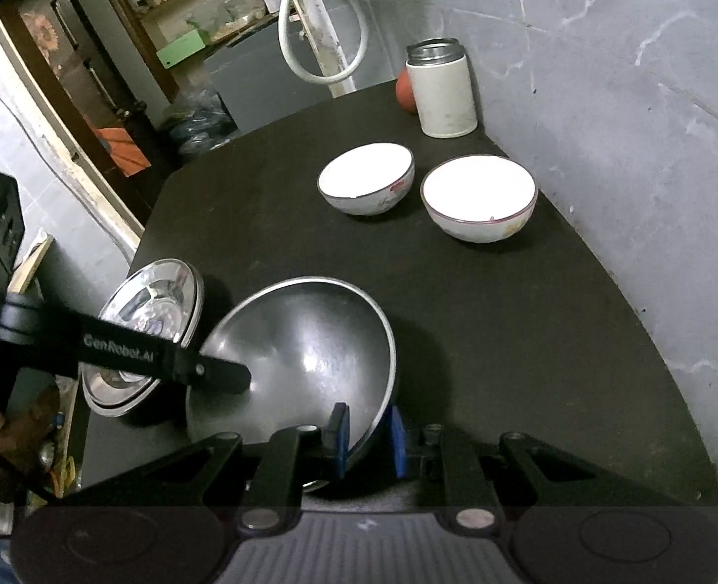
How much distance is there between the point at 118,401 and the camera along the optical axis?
9.60 inches

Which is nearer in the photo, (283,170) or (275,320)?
(275,320)

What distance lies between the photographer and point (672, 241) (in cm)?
14.1

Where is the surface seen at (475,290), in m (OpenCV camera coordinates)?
(0.078, -0.002, 0.240)

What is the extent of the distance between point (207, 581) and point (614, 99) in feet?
0.80

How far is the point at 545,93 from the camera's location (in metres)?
0.22

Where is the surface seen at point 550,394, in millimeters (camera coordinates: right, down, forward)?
(107, 55, 180)

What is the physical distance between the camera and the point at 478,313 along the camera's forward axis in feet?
0.75

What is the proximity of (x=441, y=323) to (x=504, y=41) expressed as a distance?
0.778ft

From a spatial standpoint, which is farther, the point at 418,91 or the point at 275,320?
the point at 418,91

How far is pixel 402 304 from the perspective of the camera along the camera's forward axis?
0.25 meters

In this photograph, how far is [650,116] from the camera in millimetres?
124

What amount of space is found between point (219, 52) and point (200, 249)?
0.93 metres

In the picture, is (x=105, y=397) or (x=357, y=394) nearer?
(x=357, y=394)

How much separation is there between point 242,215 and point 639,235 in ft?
1.25

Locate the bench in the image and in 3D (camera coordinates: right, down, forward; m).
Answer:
(512,327), at (0.095, 0.021, 0.214)

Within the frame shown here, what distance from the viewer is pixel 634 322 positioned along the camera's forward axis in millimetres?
185

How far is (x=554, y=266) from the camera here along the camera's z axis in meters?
0.23
